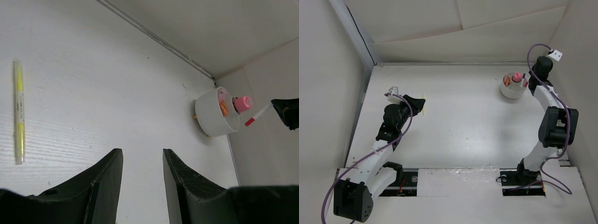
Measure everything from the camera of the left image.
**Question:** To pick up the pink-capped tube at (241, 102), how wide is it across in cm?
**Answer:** 5.4 centimetres

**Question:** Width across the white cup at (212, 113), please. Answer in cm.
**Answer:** 10.9 centimetres

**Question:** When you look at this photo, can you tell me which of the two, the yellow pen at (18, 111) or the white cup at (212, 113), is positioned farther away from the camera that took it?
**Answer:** The white cup

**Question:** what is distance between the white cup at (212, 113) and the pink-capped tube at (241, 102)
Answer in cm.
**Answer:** 9.0 centimetres

